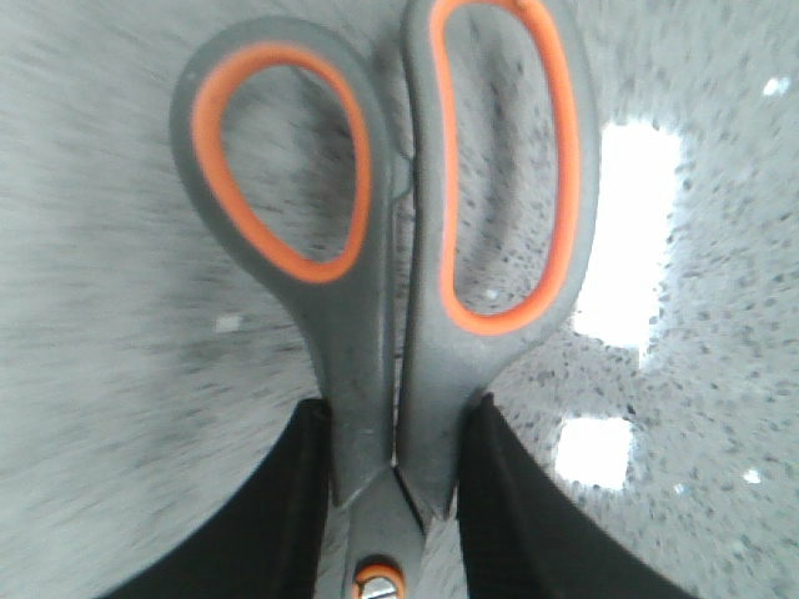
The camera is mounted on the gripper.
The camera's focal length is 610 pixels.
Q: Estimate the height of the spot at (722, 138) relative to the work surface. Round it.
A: 0 cm
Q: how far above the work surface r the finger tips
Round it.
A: 5 cm
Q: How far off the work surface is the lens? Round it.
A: 16 cm
